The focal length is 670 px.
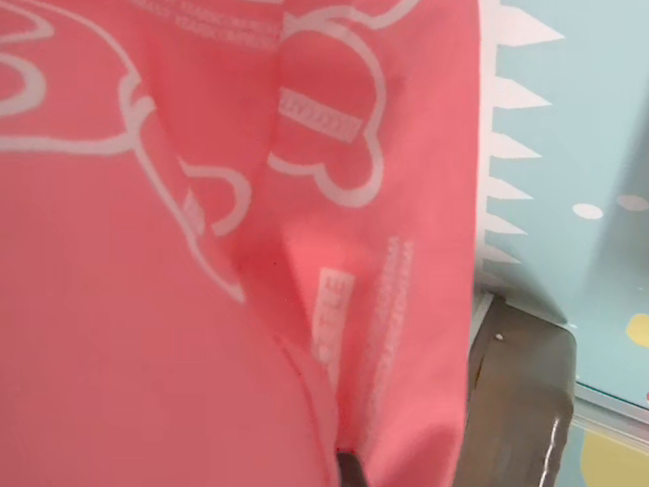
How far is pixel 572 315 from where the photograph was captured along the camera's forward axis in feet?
2.232

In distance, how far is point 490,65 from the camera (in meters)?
0.387

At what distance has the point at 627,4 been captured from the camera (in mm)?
312

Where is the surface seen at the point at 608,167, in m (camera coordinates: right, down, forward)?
(0.183, -0.049, 0.437)

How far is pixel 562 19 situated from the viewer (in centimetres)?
33.4

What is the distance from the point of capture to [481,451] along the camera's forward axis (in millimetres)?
570

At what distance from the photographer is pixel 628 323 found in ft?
2.103

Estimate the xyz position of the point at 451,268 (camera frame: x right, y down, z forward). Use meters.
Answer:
(0.022, 0.003, 0.119)

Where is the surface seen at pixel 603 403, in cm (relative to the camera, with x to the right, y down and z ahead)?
(32.0, 16.4, 82.4)

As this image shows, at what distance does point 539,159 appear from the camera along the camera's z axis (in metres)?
0.456

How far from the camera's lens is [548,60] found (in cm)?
36.6

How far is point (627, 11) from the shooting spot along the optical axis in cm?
31.5
